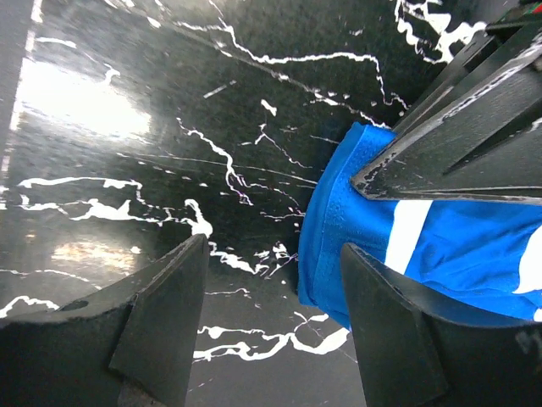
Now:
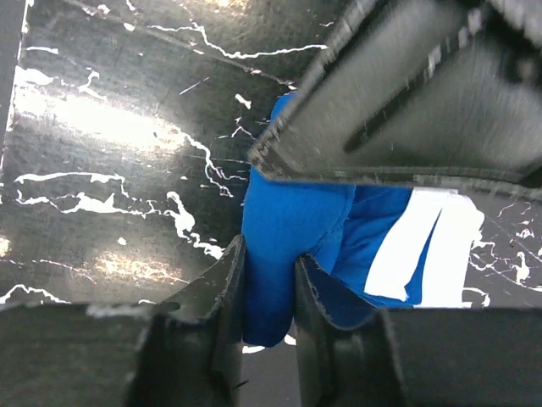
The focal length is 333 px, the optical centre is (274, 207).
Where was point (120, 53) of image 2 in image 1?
[143, 51]
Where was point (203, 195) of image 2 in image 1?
[223, 203]
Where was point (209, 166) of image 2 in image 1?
[230, 173]
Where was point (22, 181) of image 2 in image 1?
[29, 185]
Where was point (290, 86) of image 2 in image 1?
[317, 93]
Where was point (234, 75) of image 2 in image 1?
[261, 79]
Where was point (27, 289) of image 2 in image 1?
[30, 301]
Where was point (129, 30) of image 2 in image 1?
[154, 26]
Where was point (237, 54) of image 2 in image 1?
[266, 58]
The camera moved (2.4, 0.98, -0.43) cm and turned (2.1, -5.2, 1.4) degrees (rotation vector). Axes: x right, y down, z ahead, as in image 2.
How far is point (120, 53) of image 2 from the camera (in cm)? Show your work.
In image 1: (143, 51)
Lens distortion: small
Without the rotation = (143, 51) rotated by (-2.1, 5.2, -1.4) degrees = (175, 73)
Disparity in x = 175 - 120 = 55 px
Pixels from centre = 175 - 274 = -99 px
Depth = (focal length * move right - pixels from centre * move ahead) / disparity = (333 * 2.4 - (-99) * (-0.43)) / 55 = (799.2 - 42.57) / 55 = 756.63 / 55 = 13.8 cm
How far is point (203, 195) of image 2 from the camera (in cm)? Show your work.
In image 1: (223, 203)
Lens distortion: small
Without the rotation = (223, 203) rotated by (-2.1, 5.2, -1.4) degrees = (254, 216)
Disparity in x = 254 - 203 = 51 px
Pixels from centre = 254 - 274 = -20 px
Depth = (focal length * move right - pixels from centre * move ahead) / disparity = (333 * 2.4 - (-20) * (-0.43)) / 51 = (799.2 - 8.6) / 51 = 790.6 / 51 = 15.5 cm
